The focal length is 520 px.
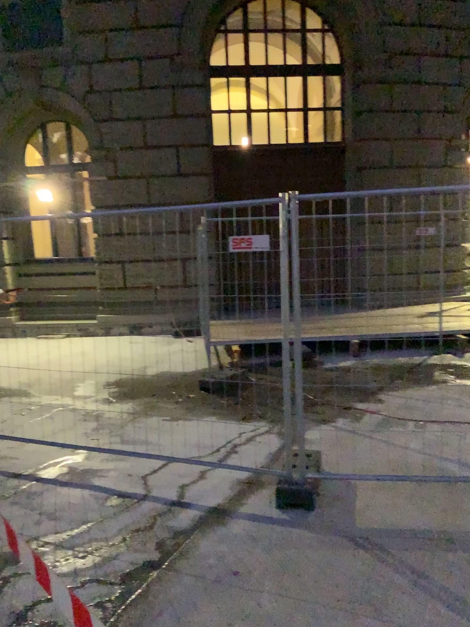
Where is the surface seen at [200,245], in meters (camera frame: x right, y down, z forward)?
(-0.22, -0.41, 3.47)

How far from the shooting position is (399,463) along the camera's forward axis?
12.4 feet

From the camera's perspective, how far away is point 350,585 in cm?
250

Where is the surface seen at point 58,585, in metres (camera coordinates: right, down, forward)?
(-0.86, 1.37, 2.56)

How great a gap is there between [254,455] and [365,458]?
2.76 ft

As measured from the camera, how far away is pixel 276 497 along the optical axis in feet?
11.1

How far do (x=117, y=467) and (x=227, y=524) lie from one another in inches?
46.5

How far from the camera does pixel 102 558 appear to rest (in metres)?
2.77

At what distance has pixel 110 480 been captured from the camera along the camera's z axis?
373 cm

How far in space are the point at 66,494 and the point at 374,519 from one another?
6.60ft

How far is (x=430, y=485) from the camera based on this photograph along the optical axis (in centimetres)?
343

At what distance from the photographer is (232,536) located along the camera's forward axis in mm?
2963

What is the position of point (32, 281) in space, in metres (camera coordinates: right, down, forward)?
(-1.59, -0.20, 4.09)

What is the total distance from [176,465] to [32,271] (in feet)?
6.16

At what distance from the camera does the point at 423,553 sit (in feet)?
8.93

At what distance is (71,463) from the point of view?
13.1 ft
